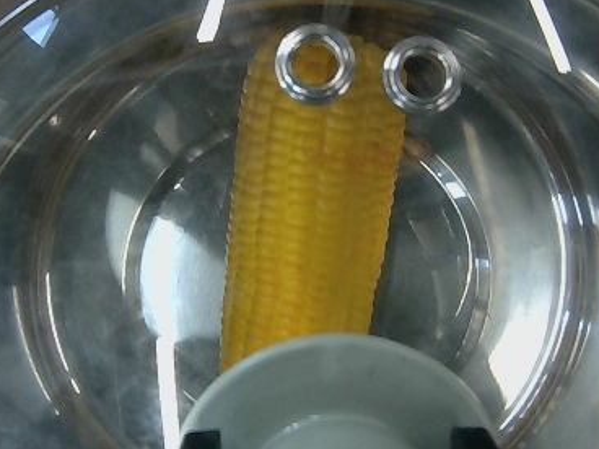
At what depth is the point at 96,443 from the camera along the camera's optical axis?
254 mm

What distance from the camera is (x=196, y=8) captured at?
184mm

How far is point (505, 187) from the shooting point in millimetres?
259

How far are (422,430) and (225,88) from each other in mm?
124

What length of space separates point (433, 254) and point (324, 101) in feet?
0.306

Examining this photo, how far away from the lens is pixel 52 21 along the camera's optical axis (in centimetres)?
17.3

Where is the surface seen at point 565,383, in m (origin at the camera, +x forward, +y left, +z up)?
(0.260, -0.090, -0.054)

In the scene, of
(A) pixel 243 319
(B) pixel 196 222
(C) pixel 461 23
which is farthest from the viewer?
(B) pixel 196 222

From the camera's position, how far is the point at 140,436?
0.271 metres

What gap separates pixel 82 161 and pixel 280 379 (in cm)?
11.3

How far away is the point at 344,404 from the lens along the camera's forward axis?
0.152 metres

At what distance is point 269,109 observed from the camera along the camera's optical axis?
22.0 centimetres

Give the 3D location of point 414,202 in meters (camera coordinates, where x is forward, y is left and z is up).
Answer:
(0.278, -0.042, 0.008)

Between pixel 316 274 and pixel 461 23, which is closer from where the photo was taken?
pixel 461 23

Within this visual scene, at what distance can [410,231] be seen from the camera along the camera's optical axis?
0.922 feet

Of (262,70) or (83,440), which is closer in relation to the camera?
(262,70)

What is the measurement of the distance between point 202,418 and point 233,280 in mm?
90

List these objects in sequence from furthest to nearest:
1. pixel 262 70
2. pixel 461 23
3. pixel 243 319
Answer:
pixel 243 319
pixel 262 70
pixel 461 23

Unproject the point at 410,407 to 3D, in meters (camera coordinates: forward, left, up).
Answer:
(0.153, -0.022, -0.037)

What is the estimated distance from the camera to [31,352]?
0.232m

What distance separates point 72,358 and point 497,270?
0.500 ft

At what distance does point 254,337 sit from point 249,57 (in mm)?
86

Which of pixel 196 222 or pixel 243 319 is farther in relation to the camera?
pixel 196 222
